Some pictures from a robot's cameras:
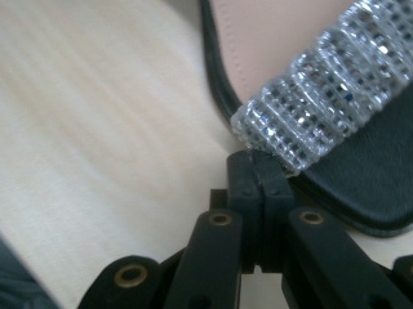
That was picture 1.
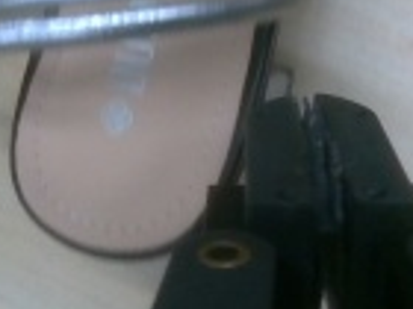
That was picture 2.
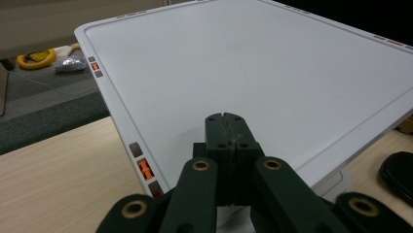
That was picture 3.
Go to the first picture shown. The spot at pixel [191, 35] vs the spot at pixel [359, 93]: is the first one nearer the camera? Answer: no
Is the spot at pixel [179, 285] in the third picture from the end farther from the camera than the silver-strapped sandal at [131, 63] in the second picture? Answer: no
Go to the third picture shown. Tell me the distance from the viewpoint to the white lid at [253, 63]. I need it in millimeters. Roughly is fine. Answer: 171
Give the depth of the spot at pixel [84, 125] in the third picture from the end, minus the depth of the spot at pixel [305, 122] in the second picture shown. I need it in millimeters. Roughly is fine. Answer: 32
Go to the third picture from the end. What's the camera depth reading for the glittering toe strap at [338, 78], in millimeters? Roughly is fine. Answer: 86
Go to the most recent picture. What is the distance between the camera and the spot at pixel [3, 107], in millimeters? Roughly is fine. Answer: 1351
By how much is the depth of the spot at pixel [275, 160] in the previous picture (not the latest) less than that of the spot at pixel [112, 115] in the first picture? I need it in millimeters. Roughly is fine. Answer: 43
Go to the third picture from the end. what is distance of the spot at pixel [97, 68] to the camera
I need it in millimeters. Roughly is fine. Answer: 132
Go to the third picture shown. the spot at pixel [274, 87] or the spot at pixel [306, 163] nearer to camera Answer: spot at pixel [306, 163]
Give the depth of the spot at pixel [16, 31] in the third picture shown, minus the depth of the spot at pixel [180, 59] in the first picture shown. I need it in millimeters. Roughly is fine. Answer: 987
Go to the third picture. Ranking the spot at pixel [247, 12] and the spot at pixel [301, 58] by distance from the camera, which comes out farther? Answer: spot at pixel [247, 12]
